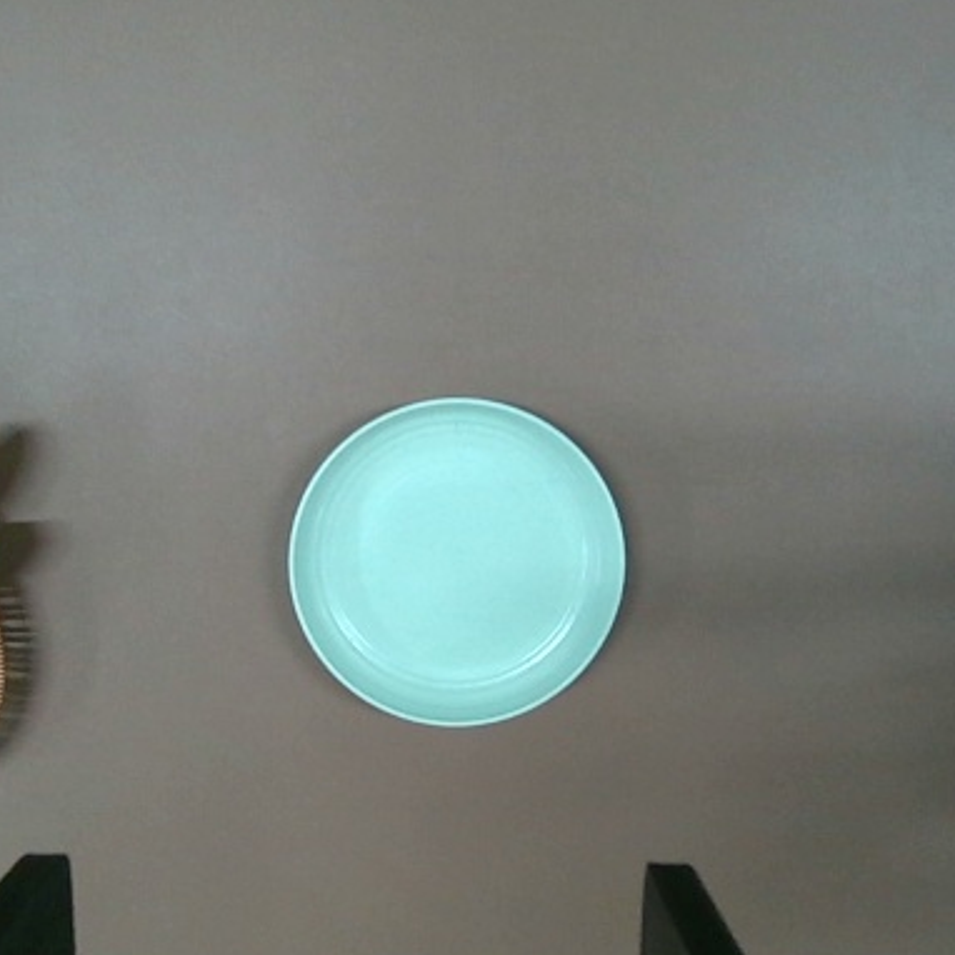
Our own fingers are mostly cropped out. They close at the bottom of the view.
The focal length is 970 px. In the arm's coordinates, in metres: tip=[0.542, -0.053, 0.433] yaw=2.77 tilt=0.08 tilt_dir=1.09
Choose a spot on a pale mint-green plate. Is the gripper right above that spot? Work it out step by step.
Pale mint-green plate: pixel (453, 536)
Where the gripper would land: (409, 539)
Gap right in the picture ≈ 0.027 m
Gap up in the picture ≈ 0.002 m
Picture right, in the arm's axes = (cos(yaw), sin(yaw)) = (cos(2.77), sin(2.77)) = (-0.932, 0.363)
Picture up, in the arm's axes = (-sin(yaw), cos(yaw)) = (-0.363, -0.932)
Move = gap right · picture right + gap up · picture up = 0.027 · (-0.932, 0.363) + 0.002 · (-0.363, -0.932) = (-0.026, 0.008) m
Goal = tip + move = (0.542, -0.053) + (-0.026, 0.008) = (0.516, -0.045) m
Length of the move = √((-0.026)² + 0.008²) = 0.027 m
Lined up (within 0.02 m)? 0.027 ≥ 0.02, so no
